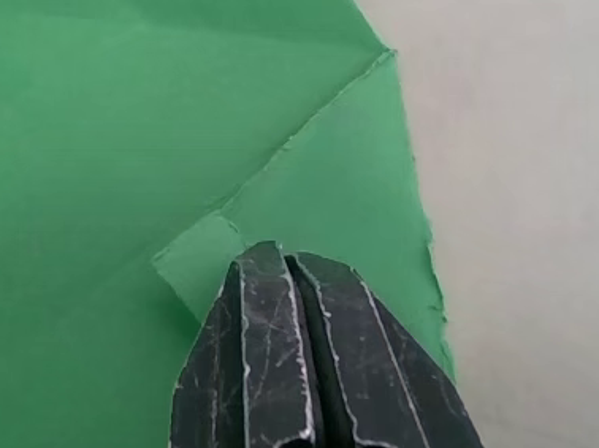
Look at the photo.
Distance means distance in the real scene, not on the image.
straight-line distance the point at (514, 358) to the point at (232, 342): 5.8 centimetres
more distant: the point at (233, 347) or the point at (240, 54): the point at (240, 54)
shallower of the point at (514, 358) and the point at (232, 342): the point at (232, 342)
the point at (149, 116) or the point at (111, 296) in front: the point at (111, 296)
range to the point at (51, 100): 13.3 centimetres
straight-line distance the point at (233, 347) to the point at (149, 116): 7.6 centimetres
